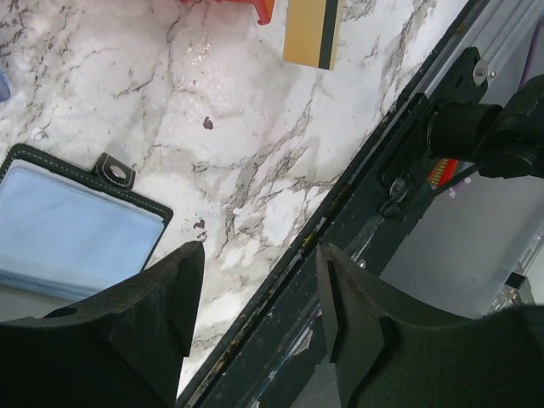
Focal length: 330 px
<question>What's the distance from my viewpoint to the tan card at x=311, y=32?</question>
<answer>About 271 mm.</answer>
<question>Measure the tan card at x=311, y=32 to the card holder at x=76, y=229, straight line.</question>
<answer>Close to 230 mm.</answer>
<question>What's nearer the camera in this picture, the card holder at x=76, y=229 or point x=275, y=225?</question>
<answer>Pretty sure it's the card holder at x=76, y=229.</answer>
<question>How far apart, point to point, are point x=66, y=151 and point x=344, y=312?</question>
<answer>That's roughly 194 mm.</answer>
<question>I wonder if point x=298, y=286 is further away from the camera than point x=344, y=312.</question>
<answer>yes</answer>
